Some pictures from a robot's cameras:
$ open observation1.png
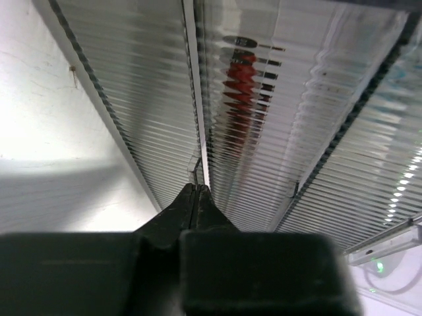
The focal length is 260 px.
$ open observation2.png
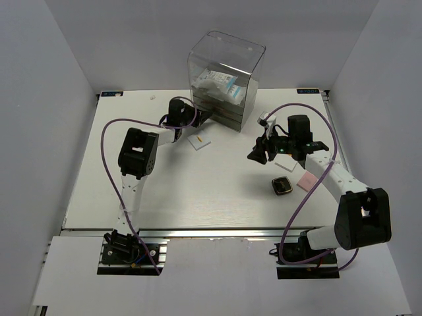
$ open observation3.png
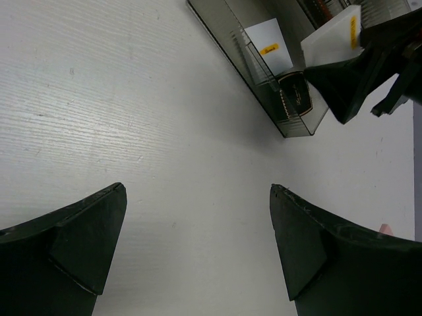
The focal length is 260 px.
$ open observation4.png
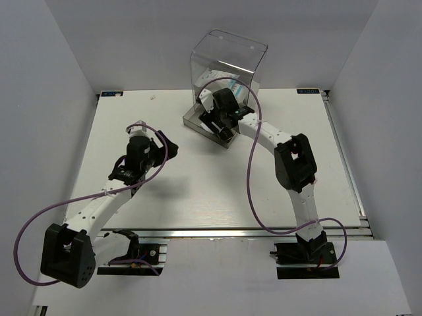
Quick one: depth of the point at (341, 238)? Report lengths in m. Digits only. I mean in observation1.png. 0.163
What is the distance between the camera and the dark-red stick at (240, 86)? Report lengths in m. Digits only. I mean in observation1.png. 0.091
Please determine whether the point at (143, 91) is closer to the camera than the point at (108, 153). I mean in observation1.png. Yes.
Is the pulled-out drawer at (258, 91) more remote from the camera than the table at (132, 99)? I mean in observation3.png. Yes.
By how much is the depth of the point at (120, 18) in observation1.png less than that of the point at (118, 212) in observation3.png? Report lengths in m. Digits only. 0.054
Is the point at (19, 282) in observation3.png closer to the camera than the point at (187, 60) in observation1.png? Yes.
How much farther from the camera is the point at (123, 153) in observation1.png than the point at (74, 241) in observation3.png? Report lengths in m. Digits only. 0.072
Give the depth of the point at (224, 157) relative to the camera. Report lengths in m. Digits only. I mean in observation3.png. 0.336
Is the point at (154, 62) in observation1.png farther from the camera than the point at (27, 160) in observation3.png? No.
